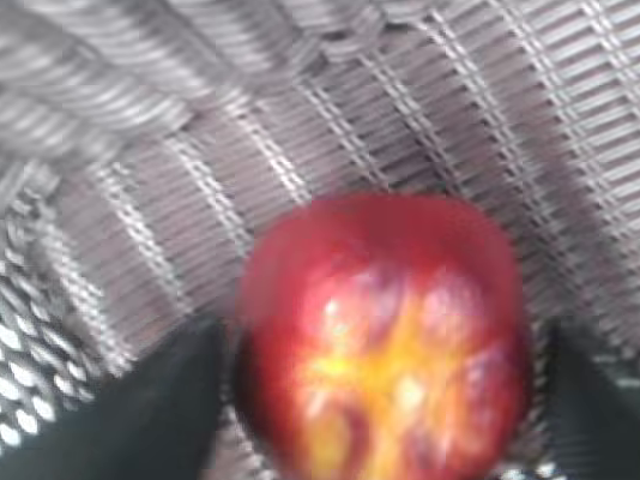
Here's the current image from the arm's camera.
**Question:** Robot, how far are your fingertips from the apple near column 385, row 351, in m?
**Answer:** Close to 0.029 meters.

